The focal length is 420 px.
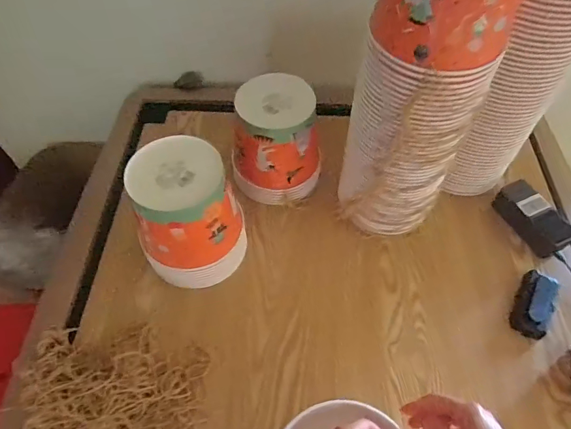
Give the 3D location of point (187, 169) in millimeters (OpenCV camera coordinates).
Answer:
(-131, -60, 558)

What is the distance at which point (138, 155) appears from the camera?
0.553 meters

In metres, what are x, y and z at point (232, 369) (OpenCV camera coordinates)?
(-0.075, 0.221, 0.599)

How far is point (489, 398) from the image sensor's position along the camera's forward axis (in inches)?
23.22

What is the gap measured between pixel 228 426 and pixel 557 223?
1.942 ft

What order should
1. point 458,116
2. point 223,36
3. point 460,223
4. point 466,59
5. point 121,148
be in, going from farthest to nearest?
point 223,36
point 121,148
point 460,223
point 458,116
point 466,59

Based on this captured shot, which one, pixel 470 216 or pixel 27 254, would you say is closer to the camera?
pixel 470 216

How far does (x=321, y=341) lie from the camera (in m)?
0.626

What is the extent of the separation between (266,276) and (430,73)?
0.387 metres

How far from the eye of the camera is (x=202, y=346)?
0.613 metres

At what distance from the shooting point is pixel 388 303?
2.172ft

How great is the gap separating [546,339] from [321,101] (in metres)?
0.571

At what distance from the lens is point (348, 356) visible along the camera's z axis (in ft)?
2.011

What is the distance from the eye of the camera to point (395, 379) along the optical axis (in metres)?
0.597

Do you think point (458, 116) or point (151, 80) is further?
point (151, 80)

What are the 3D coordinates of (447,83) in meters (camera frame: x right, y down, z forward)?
(0.175, -0.141, 0.452)

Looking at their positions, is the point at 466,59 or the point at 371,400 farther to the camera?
the point at 371,400

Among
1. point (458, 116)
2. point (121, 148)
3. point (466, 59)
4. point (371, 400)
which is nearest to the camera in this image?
point (466, 59)

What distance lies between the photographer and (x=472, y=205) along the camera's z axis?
0.741 meters

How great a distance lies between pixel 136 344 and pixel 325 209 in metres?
0.378

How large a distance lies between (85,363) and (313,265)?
0.362 meters

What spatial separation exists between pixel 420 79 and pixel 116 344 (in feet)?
1.746

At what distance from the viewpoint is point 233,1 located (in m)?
0.916
